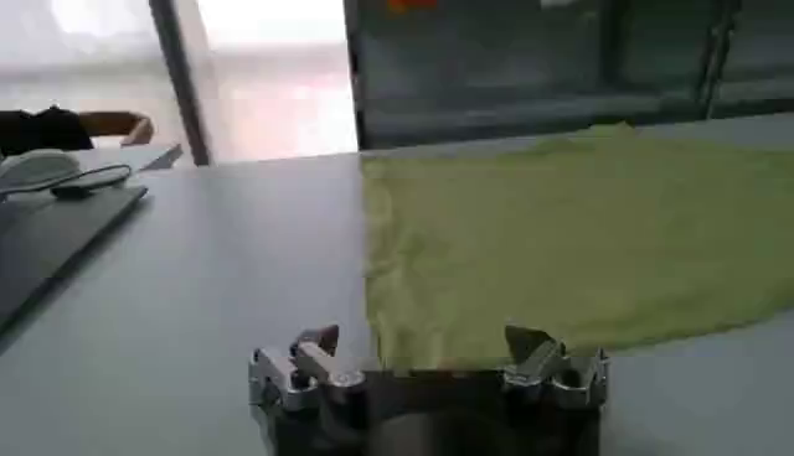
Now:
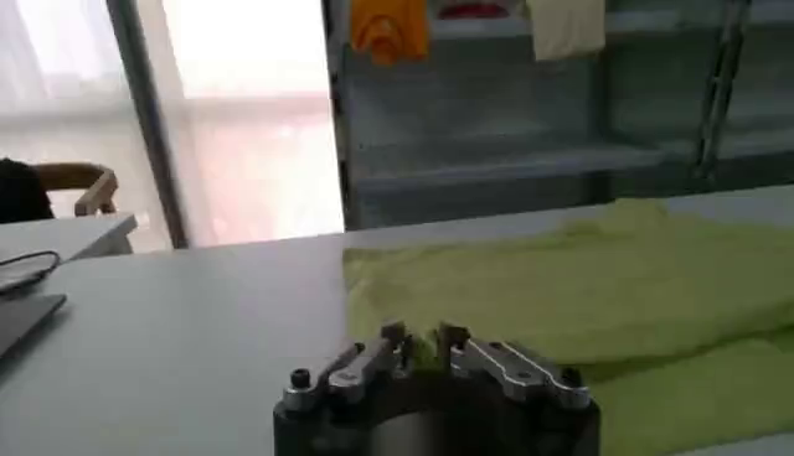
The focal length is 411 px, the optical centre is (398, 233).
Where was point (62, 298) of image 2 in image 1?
[144, 188]
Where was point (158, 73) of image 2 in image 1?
[185, 26]
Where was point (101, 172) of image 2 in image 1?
[139, 120]
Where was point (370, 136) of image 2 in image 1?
[385, 86]
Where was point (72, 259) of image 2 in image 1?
[139, 171]
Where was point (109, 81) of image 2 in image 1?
[140, 33]
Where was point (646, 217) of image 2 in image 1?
[618, 137]
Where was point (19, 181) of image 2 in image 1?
[65, 126]
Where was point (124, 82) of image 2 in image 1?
[153, 37]
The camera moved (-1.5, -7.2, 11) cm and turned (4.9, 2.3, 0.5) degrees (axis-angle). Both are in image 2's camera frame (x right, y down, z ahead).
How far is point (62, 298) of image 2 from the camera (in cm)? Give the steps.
In image 1: (144, 188)
Lens distortion: small
Without the rotation = (144, 188) rotated by (-4.9, -2.3, -0.5) degrees = (122, 225)
Disparity in y = 225 - 298 = -73 px
Pixels from centre = 225 - 233 = -8 px
Depth = (focal length * move down - pixels from centre * move ahead) / disparity = (411 * (-7.2) - (-8) * 11) / (-73) = (-2959.2 - (-88)) / (-73) = -2871.2 / (-73) = 39.3 cm
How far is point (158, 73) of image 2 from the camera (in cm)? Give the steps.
In image 1: (185, 26)
Lens distortion: small
Without the rotation = (185, 26) rotated by (-4.9, -2.3, -0.5) degrees = (171, 66)
Disparity in x = 171 - 158 = 13 px
Pixels from centre = 171 - 398 = -227 px
Depth = (focal length * move right - pixels from centre * move ahead) / disparity = (411 * (-1.5) - (-227) * 11) / 13 = (-616.5 - (-2497)) / 13 = 1880.5 / 13 = 144.7 cm
